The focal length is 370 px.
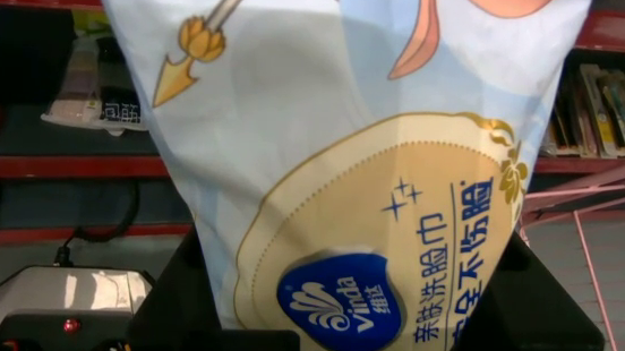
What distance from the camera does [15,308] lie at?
0.815 metres

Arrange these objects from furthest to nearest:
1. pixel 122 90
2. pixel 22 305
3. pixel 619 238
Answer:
pixel 619 238, pixel 22 305, pixel 122 90

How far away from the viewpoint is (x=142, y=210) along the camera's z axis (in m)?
0.994

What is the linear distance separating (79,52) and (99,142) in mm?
167

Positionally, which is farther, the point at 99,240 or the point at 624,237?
the point at 624,237

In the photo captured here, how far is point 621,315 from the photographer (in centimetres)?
125.9

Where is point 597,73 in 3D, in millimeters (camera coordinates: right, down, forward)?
(695, -251, 894)

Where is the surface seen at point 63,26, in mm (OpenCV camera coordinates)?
(-458, -275, 673)

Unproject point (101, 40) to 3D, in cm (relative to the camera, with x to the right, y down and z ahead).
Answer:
(-36.1, -23.2, 62.6)

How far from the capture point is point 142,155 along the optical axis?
0.648 m

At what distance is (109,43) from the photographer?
624mm

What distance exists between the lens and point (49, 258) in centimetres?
98.2

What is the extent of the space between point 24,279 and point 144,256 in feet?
0.852

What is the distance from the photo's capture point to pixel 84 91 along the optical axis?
0.627 m

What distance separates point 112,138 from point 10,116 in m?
0.170

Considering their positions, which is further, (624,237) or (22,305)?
(624,237)

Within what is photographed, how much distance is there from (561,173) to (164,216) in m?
1.003

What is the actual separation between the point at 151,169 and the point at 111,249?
17.84 inches

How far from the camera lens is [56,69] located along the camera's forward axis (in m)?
0.653

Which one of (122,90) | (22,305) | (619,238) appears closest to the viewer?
(122,90)

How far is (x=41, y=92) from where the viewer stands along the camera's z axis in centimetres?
64.2

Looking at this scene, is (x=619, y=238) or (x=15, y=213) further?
(x=619, y=238)

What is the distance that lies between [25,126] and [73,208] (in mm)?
406
